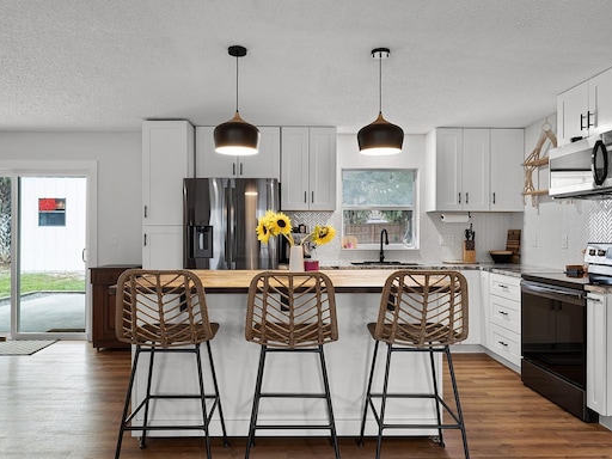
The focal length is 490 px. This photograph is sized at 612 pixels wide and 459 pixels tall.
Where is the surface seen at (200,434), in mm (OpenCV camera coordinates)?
(-638, 1235, 2934)

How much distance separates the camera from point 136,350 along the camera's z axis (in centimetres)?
261

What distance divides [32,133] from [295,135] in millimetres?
3022

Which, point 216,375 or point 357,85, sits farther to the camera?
point 357,85

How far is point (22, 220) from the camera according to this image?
18.4 ft

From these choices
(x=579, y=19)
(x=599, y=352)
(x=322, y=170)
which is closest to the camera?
(x=579, y=19)

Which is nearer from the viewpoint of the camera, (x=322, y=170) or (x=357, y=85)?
(x=357, y=85)

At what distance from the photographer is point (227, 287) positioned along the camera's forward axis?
8.45 feet

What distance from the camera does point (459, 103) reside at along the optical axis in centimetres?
422

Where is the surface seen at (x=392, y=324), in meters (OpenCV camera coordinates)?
(0.44, 0.48, 2.46)

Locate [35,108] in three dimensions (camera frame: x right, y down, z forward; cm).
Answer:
(-245, -110, 437)

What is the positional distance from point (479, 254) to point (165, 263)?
11.4 feet

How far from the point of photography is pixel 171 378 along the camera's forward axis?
286cm

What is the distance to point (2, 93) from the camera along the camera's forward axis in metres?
3.91

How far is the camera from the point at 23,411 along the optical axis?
3326mm

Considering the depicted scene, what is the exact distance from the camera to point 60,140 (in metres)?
5.54

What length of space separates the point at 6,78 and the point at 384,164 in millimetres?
3705

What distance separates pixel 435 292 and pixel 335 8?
1.51 meters

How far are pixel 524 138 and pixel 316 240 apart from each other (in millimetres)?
3298

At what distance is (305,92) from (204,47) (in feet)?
3.76

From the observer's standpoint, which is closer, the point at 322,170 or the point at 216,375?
the point at 216,375

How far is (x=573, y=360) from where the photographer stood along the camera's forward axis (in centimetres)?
326

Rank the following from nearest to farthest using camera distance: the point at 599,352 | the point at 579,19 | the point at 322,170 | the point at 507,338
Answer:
the point at 579,19, the point at 599,352, the point at 507,338, the point at 322,170
